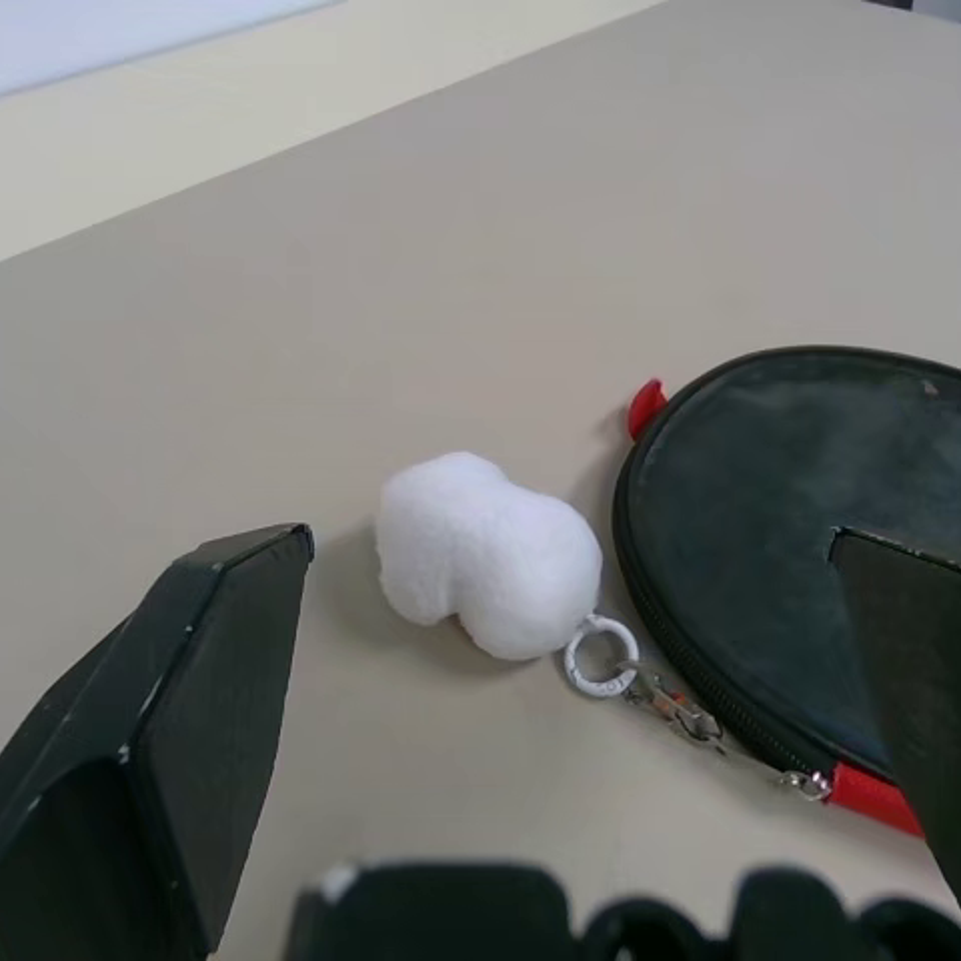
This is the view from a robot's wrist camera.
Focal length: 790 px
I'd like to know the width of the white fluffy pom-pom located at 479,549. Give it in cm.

3.8

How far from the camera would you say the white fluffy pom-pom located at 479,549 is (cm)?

19.7

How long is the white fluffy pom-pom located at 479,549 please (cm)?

6.3

